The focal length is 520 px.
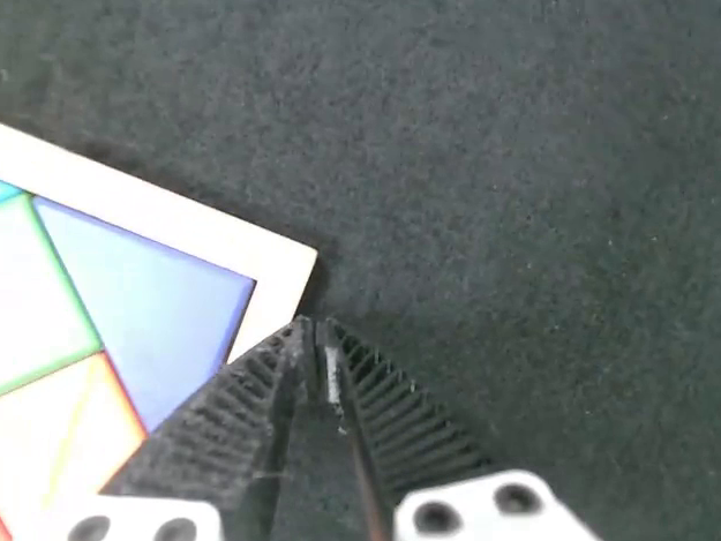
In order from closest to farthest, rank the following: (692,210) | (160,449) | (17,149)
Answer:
1. (160,449)
2. (17,149)
3. (692,210)

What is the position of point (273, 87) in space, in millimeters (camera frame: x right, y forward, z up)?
(-20, 119, 42)

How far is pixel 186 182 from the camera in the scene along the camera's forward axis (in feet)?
0.39

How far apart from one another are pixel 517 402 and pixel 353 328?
4.6 centimetres

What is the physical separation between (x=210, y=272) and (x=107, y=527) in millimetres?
58

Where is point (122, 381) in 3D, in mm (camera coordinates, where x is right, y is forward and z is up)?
(-54, 120, -25)

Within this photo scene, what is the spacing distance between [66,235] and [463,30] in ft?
0.33

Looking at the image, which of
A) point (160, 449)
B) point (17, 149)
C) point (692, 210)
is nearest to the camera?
point (160, 449)

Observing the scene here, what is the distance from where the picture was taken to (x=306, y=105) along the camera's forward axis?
0.12 metres

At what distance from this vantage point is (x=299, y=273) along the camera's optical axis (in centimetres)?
12.0

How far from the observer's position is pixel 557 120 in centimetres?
12.6

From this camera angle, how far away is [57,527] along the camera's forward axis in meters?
0.07

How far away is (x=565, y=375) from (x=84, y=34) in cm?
13.8

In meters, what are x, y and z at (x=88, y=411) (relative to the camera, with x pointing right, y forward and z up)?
(-0.062, 0.120, -0.032)

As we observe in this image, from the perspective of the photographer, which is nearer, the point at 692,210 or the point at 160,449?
the point at 160,449

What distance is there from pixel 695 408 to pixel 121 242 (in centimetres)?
14.9

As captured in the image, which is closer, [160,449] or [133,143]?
[160,449]

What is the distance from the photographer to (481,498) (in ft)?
0.26

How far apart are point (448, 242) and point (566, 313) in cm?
3.5

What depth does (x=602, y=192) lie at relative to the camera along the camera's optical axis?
0.13m

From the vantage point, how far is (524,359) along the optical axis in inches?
5.17

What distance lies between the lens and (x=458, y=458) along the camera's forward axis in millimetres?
89
